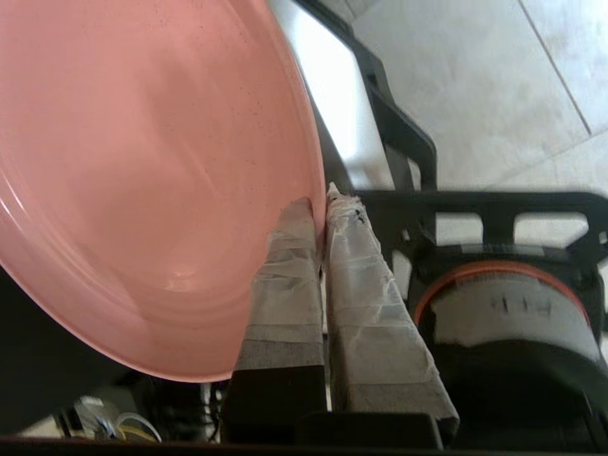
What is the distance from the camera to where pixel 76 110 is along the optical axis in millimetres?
185

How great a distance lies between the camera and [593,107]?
1.904 feet

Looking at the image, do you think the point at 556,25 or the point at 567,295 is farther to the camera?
the point at 556,25

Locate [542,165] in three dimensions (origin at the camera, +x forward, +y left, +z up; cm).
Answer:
(63.7, -36.6, 9.6)

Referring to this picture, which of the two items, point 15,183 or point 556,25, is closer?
point 15,183

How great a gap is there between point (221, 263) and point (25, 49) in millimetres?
127

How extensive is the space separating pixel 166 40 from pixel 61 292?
0.135m

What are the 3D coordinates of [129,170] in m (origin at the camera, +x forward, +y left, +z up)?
(0.197, 0.086, 0.029)

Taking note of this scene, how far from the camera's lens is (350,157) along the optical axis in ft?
1.496

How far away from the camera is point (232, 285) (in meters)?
0.193

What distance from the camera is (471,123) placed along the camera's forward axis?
25.03 inches

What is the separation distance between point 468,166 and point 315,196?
595 millimetres

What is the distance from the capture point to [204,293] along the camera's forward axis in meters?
0.200

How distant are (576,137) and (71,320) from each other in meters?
0.680

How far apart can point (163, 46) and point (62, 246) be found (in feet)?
0.384

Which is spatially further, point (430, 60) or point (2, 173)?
point (430, 60)

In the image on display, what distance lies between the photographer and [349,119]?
0.445m

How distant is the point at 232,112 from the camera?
6.33 inches

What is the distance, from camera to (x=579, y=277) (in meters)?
0.224

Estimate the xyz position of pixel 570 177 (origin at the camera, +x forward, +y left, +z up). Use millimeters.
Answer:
(632, -405, 78)

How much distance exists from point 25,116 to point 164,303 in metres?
0.110
